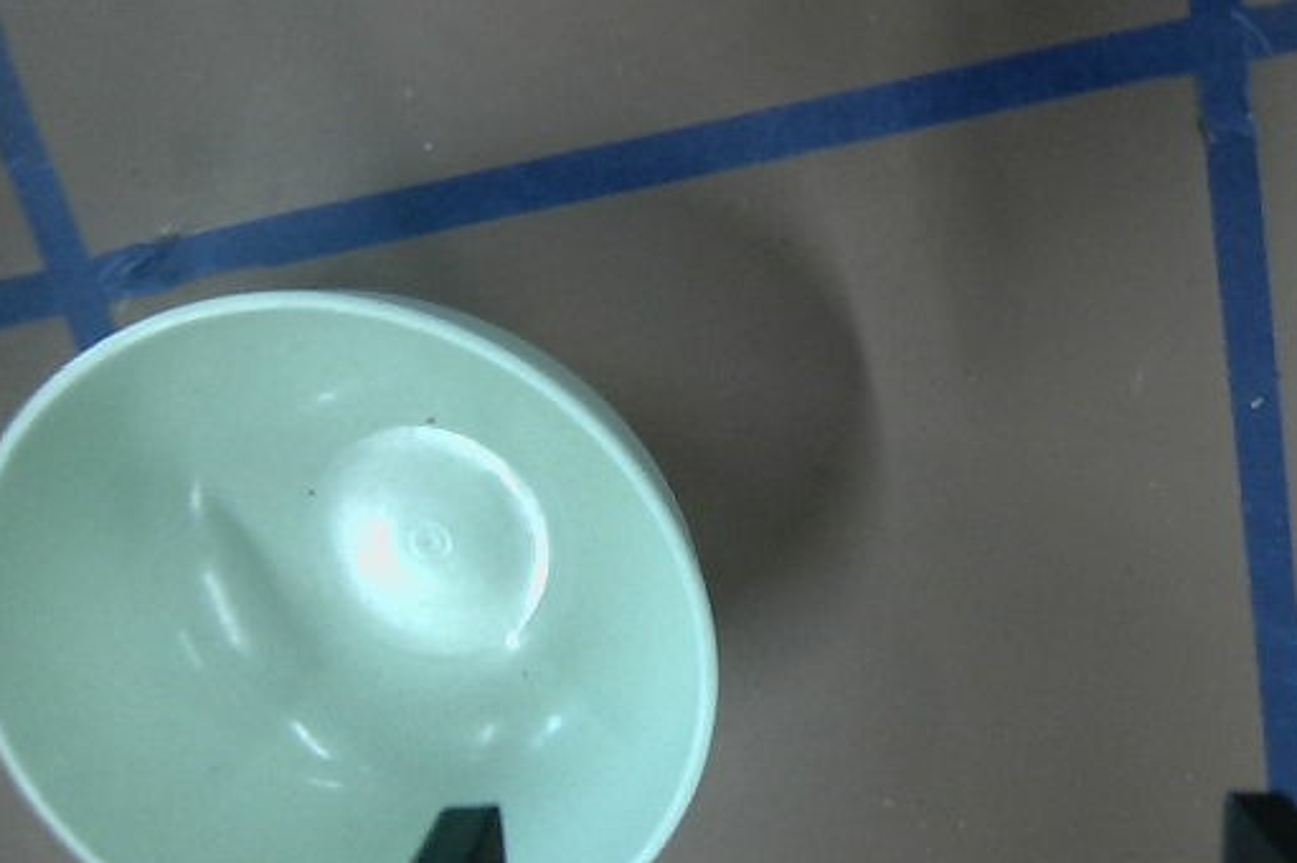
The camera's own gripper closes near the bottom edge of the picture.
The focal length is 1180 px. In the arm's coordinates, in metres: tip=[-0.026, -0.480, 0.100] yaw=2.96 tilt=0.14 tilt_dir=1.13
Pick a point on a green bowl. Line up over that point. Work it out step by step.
Green bowl: pixel (321, 572)
Spot straight below the gripper: (843, 565)
Error right in the picture ≈ -0.113 m
Error up in the picture ≈ 0.002 m
Picture right, in the arm's axes = (cos(yaw), sin(yaw)) = (cos(2.96), sin(2.96)) = (-0.984, 0.181)
Picture up, in the arm's axes = (-sin(yaw), cos(yaw)) = (-0.181, -0.984)
Move = error right * picture right + error up * picture up = -0.113 * (-0.984, 0.181) + 0.002 * (-0.181, -0.984) = (0.111, -0.022) m
Goal = tip + move = (-0.026, -0.480) + (0.111, -0.022) = (0.085, -0.502) m
Distance to move = sqrt(0.111^2 + (-0.022)^2) = 0.113 m
Lined up to begin with (within 0.02 m)? 0.113 >= 0.02, so no
